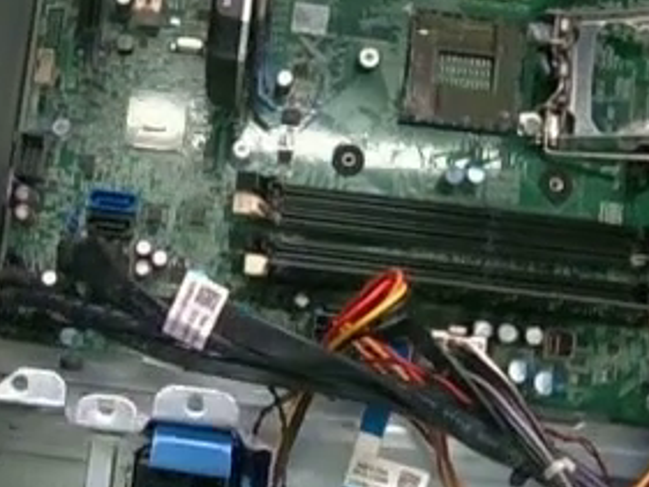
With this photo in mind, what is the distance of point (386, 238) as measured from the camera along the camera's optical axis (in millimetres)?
330

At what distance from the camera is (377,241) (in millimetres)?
330

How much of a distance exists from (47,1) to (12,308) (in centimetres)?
11.8

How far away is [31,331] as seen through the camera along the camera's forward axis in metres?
0.315

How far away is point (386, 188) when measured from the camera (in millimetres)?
344

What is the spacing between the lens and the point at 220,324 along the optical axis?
253 millimetres

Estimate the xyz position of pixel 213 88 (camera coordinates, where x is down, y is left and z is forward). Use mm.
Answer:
(-49, 36, 298)

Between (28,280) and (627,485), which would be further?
(627,485)

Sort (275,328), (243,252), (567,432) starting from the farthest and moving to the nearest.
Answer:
(567,432), (243,252), (275,328)

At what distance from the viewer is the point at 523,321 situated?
335mm

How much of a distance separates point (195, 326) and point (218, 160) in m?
0.098

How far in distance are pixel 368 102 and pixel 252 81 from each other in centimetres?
4.3

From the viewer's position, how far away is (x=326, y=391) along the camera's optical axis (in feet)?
0.869

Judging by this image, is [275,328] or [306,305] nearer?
[275,328]

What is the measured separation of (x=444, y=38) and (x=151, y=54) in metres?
0.107

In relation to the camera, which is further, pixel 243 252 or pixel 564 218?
pixel 564 218

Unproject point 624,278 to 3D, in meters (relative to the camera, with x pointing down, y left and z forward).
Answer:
(0.013, -0.102, 0.336)

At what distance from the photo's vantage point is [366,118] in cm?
34.6

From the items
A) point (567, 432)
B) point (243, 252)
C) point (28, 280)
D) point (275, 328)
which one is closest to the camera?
point (275, 328)

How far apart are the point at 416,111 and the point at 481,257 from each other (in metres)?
0.057

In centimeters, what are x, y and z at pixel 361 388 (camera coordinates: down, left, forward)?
(4.2, -1.0, 26.4)

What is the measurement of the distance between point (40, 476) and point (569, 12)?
256mm

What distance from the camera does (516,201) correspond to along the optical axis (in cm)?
34.8
